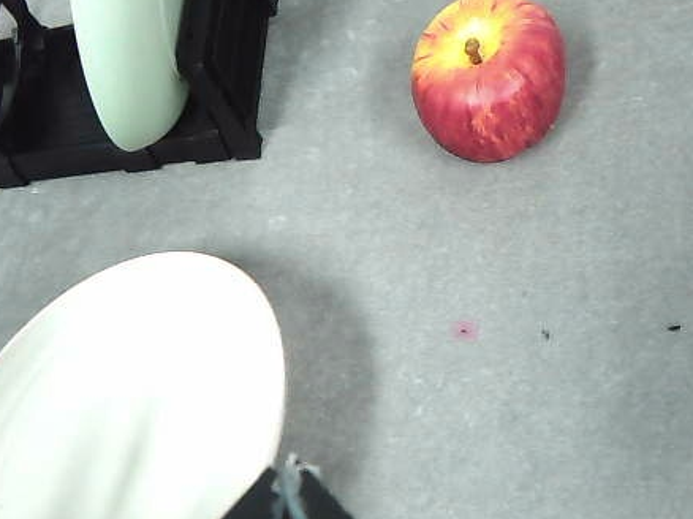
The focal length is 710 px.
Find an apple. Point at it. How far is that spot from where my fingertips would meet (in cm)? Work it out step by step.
Where the fingertips would meet: at (293, 481), depth ~ 13.4 cm
Apple: at (488, 73), depth ~ 31.9 cm
Ahead = object depth - fingertip depth = 31.9 - 13.4 = 18.5 cm
Right of the fingertips ~ 8.6 cm
Down from the fingertips ~ -14.7 cm
Total distance = sqrt(ahead**2 + right**2 + down**2) = sqrt(18.5**2 + 8.6**2 + (-14.7)**2) = 25.1 cm
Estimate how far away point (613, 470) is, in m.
0.304
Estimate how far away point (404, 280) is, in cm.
36.6
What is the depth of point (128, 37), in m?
0.311
